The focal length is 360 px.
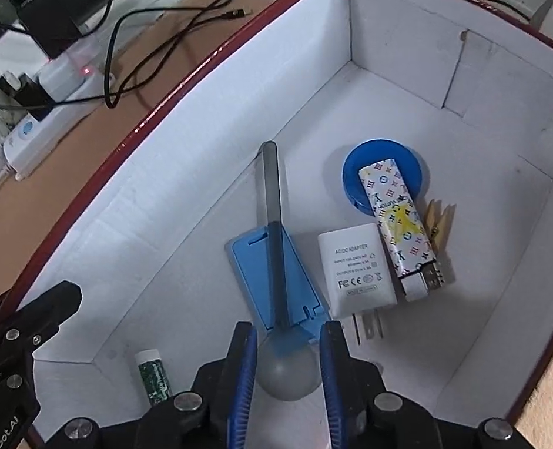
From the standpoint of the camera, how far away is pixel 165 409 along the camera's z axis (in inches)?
2.90

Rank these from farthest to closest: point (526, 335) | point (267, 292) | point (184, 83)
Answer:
point (267, 292), point (184, 83), point (526, 335)

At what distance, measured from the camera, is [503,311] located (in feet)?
0.544

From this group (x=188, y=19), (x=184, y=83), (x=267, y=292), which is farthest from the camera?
(x=188, y=19)

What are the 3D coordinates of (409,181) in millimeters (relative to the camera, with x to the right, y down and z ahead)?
(80, -26, 209)

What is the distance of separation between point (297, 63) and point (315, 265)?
128 millimetres

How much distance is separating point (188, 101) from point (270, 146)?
0.300 ft

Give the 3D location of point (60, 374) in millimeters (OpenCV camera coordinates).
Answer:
(-133, 90, 179)

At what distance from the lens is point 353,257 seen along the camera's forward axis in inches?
7.55

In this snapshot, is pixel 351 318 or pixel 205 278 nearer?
pixel 351 318

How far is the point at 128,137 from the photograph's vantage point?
15.1 cm

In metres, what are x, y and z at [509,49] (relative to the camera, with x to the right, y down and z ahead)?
(0.131, -0.101, 0.157)

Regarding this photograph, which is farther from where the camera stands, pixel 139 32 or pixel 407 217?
pixel 139 32

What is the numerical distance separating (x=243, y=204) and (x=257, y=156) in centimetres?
3.7

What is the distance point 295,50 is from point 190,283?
0.160 m

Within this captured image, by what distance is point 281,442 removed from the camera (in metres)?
0.182

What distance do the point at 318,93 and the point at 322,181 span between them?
7.6 centimetres

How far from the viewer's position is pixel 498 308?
0.180m

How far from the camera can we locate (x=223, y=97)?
184 mm

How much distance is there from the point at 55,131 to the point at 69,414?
0.835 ft

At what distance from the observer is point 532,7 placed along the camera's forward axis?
0.258m

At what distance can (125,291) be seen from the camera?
0.214 meters

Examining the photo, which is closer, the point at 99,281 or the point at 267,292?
the point at 99,281
